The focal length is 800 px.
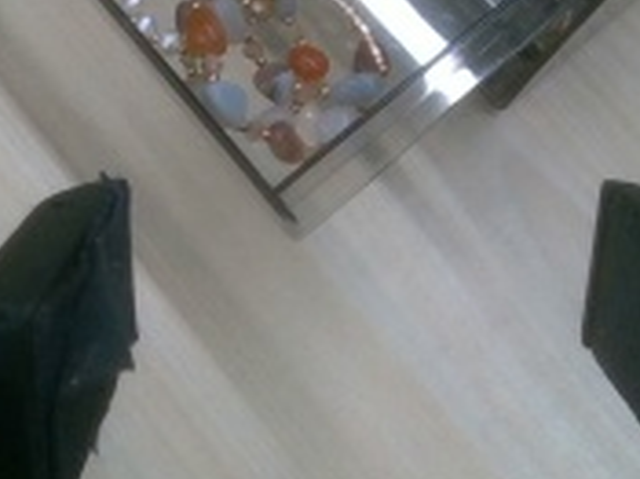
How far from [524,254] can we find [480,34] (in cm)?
9.7

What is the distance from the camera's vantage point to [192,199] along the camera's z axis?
0.231 metres

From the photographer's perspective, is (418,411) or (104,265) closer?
(104,265)

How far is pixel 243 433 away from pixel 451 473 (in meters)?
0.058

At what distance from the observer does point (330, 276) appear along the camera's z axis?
231 mm

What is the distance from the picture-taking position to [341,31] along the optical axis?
7.52 inches

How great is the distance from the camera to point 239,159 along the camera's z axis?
0.139 metres

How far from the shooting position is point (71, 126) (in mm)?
231

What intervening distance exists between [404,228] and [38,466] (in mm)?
173

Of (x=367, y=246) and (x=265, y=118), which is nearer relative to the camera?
(x=265, y=118)

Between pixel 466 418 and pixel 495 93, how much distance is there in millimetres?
95

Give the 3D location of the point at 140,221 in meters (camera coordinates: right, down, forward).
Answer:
(-0.052, -0.006, 0.229)

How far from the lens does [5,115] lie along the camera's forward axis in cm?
23.1

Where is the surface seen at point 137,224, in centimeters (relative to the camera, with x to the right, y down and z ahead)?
(-5.3, -0.5, 22.9)

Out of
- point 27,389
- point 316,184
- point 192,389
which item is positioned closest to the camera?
point 27,389

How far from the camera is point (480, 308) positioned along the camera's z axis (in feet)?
0.765

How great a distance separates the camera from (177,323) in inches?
8.89

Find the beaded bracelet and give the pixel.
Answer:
[265, 45]
